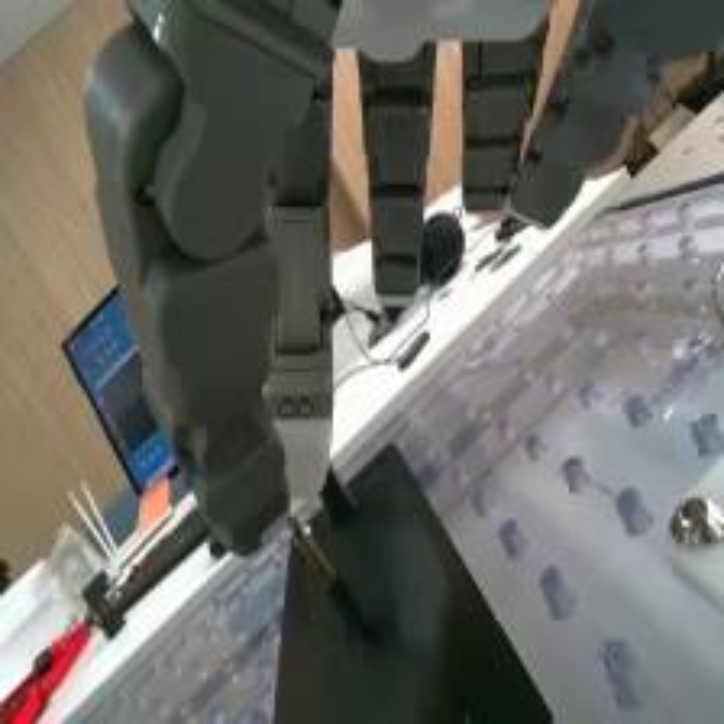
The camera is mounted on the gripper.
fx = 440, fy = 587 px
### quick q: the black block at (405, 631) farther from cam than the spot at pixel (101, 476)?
No.

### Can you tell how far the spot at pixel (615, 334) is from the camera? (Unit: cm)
17.5 cm.

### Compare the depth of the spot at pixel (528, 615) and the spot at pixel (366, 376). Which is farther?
The spot at pixel (366, 376).

